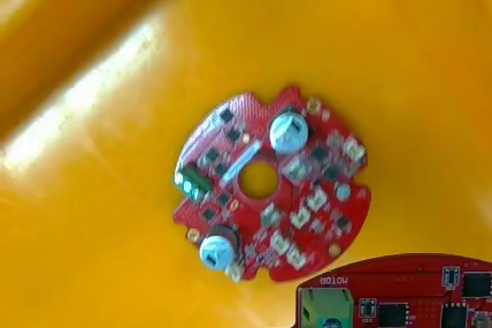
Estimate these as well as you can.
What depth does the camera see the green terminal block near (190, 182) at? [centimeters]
20.8 cm
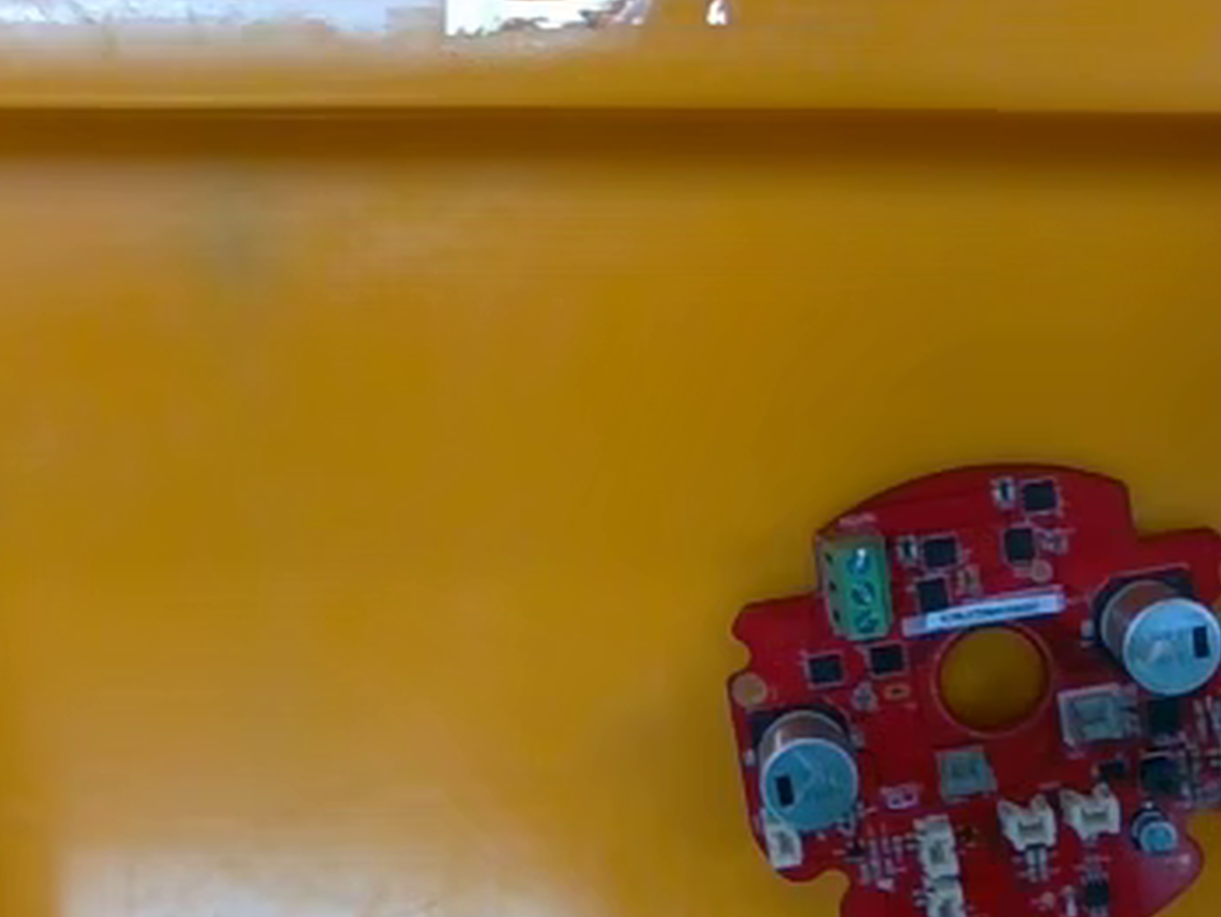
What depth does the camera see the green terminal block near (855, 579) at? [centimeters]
22.7 cm
